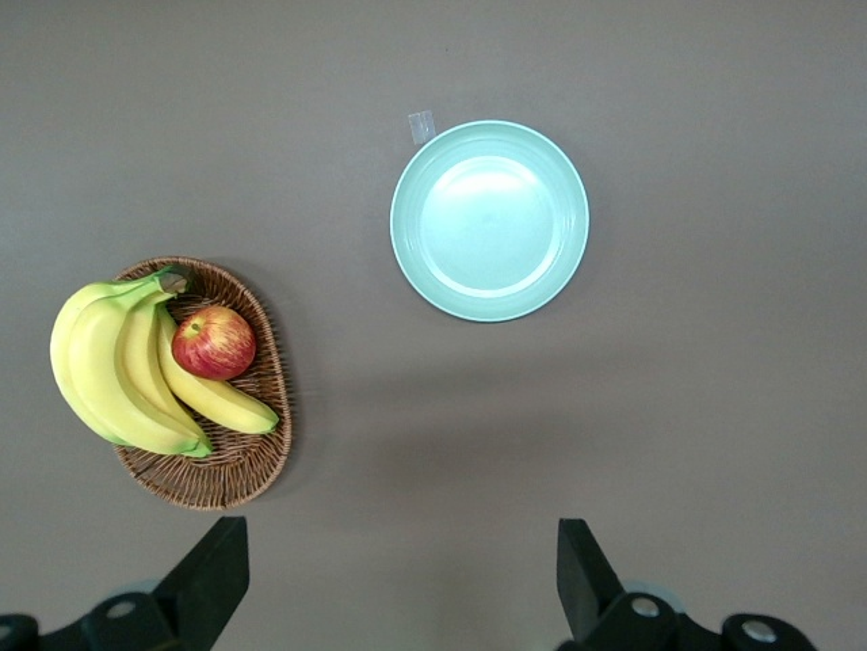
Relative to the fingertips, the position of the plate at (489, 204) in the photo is higher.
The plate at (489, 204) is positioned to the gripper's right.
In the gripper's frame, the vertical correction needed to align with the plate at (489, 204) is 159 millimetres up.
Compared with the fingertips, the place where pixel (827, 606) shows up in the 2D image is lower.
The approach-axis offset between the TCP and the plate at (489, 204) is 392 millimetres.
